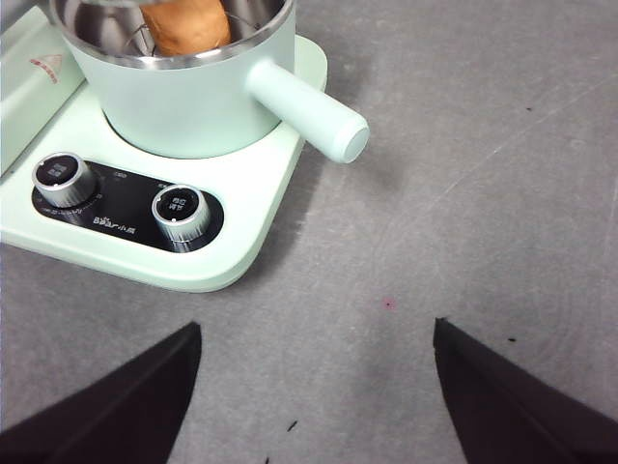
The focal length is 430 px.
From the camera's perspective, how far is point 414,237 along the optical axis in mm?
356

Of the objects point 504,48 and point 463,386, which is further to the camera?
point 504,48

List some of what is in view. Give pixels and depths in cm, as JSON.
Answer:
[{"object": "table", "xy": [463, 192], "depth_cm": 38.0}, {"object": "black panel", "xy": [126, 214], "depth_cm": 29.3}, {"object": "potato", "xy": [188, 24], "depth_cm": 29.4}]

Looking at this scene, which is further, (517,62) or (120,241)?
(517,62)

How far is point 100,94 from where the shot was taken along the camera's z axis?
0.293 meters

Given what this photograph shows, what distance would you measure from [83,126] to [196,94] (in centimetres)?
12.1

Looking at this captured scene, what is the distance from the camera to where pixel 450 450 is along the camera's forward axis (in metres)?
0.275

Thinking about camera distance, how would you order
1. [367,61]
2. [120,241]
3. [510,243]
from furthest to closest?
[367,61], [510,243], [120,241]

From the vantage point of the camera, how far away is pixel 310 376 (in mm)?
296

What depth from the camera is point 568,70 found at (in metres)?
0.469

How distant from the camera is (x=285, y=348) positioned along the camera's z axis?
1.004 ft

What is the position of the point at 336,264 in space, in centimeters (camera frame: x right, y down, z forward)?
(1.6, 2.6, 34.2)

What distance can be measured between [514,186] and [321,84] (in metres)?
0.190

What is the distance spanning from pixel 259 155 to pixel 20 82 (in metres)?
0.174

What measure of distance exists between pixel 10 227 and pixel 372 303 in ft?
0.827

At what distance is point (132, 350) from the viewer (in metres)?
0.303

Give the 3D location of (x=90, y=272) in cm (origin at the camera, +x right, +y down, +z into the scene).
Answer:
(-17.2, 3.1, 33.3)

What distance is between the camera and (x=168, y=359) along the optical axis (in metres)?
0.099
